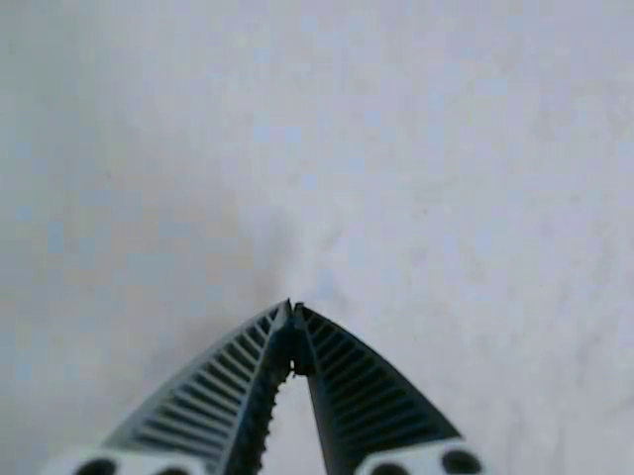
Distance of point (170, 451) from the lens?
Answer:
3 in
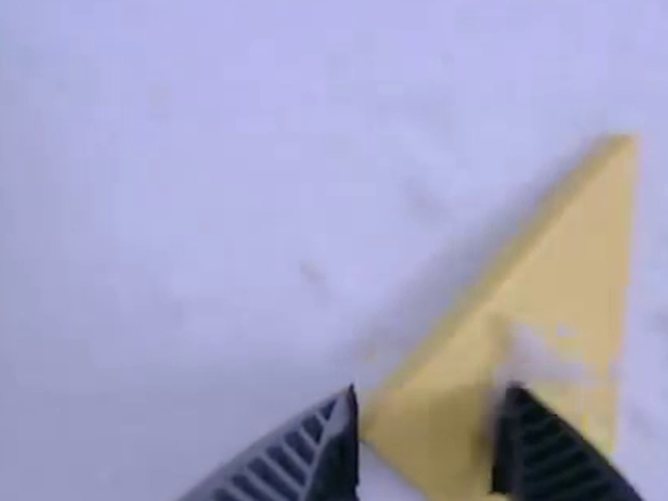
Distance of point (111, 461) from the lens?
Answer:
6 in
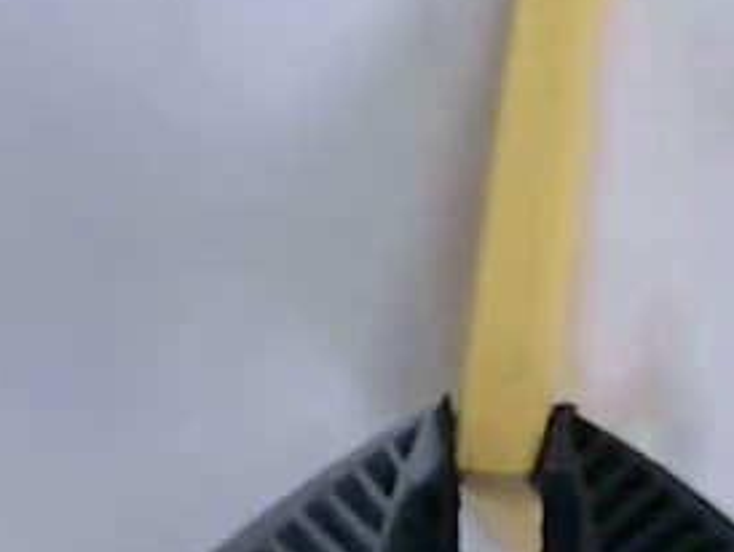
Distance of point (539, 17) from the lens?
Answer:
5 in
